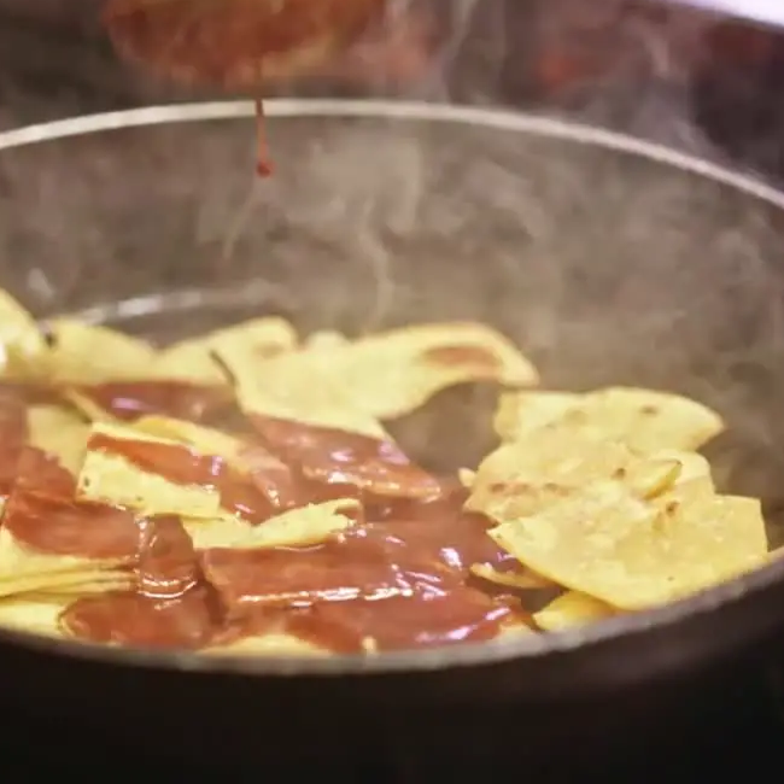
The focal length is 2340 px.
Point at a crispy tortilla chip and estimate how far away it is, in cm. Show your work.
Location: (638, 545)
Opposite edges: (499, 542), (765, 542)
Size in pixels = 765 - 499 = 266 px
Physical size ≈ 6.2 cm
Depth = focal length × physical size / size in pixels = 2340 × 6.2 / 266 = 54.5 cm
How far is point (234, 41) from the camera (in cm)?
59.9
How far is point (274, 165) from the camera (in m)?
0.70
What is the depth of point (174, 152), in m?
0.69
